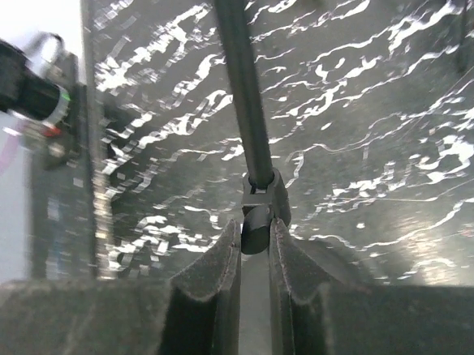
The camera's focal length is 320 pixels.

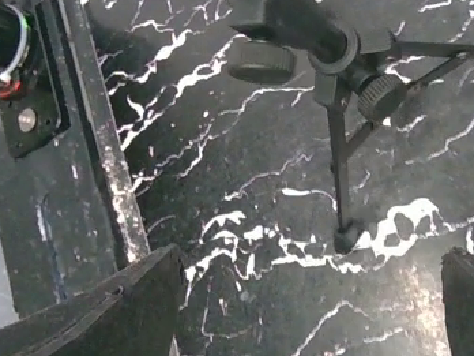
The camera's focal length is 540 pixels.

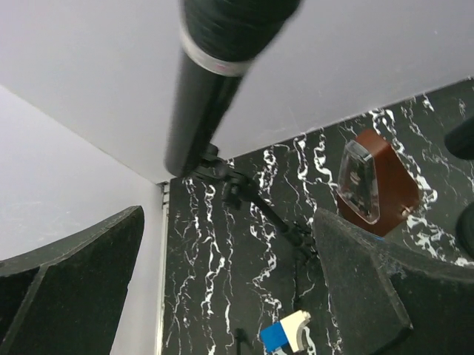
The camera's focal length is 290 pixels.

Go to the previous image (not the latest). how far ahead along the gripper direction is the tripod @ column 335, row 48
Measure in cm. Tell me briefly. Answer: The tripod @ column 335, row 48: 9.4 cm.
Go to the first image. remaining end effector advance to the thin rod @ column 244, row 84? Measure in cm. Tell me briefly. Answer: Something like 1.9 cm.
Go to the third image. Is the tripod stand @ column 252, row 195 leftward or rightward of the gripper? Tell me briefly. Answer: It's right for the tripod stand @ column 252, row 195.
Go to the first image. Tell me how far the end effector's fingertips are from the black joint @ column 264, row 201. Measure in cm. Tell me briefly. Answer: Approximately 1.6 cm.
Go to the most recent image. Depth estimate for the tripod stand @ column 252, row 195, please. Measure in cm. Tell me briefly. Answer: 28.5 cm from the camera.
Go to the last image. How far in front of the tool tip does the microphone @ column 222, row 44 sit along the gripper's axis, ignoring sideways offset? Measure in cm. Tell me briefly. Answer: Around 2.7 cm to go.
